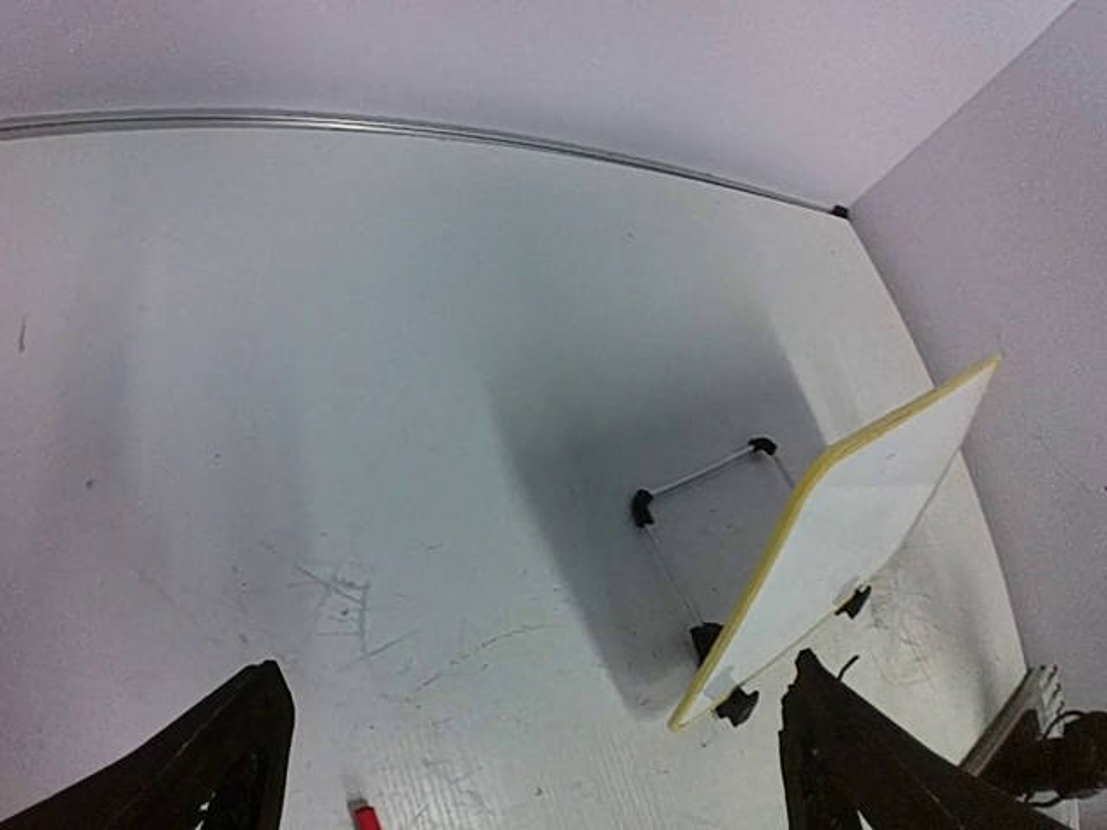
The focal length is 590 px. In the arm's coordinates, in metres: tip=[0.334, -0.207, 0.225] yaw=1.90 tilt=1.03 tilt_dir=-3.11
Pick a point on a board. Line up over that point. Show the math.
Board: pixel (858, 500)
Going straight down, the gripper lands at: (353, 698)
Offset right in the picture ~ 0.200 m
Offset up in the picture ~ 0.085 m
Picture right, in the arm's axes = (cos(yaw), sin(yaw)) = (cos(1.90), sin(1.90)) = (-0.323, 0.946)
Picture up, in the arm's axes = (-sin(yaw), cos(yaw)) = (-0.946, -0.323)
Move = offset right * picture right + offset up * picture up = 0.200 * (-0.323, 0.946) + 0.085 * (-0.946, -0.323) = (-0.145, 0.162) m
New position = tip + move = (0.334, -0.207) + (-0.145, 0.162) = (0.189, -0.045) m
Distance to move = sqrt((-0.145)**2 + 0.162**2) = 0.217 m
Already lined up (within 0.02 m)? 0.217 >= 0.02, so no
